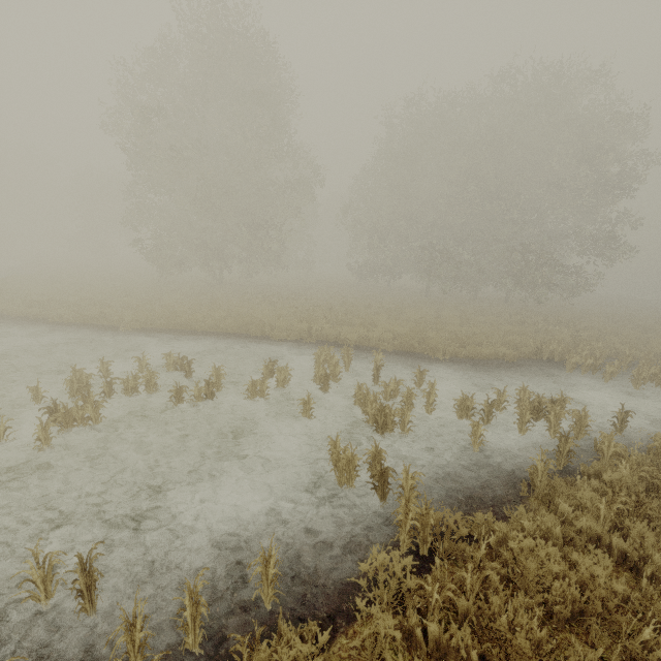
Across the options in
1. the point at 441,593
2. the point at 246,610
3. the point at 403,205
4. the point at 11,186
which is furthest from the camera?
the point at 11,186

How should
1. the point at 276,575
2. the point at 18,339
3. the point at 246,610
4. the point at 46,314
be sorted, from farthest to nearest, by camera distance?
the point at 46,314
the point at 18,339
the point at 276,575
the point at 246,610

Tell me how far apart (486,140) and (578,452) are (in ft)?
77.3

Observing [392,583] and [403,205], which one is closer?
[392,583]

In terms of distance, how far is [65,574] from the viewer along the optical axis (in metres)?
3.94

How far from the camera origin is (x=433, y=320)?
1786 cm

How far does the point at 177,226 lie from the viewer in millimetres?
27031

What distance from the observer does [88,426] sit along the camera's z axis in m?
7.29

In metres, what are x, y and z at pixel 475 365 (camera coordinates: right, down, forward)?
(5.55, 1.32, 12.63)

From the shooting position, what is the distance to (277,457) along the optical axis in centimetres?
651

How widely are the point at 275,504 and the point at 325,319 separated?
36.9 ft

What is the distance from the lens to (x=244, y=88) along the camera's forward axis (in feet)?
68.4

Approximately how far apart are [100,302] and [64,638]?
1596cm

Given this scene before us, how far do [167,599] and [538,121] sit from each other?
98.6 feet

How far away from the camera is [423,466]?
6.37 metres

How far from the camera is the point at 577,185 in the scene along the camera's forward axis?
21.8 meters

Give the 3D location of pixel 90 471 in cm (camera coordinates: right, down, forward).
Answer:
(-423, 249, 583)

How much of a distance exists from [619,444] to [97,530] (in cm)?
878

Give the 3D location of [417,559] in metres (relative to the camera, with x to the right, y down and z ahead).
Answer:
(1.13, 2.97, 4.29)

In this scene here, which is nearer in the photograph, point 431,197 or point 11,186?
point 431,197

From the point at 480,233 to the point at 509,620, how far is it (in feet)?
85.9

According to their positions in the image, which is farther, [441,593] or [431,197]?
[431,197]

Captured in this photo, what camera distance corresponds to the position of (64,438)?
6797 millimetres
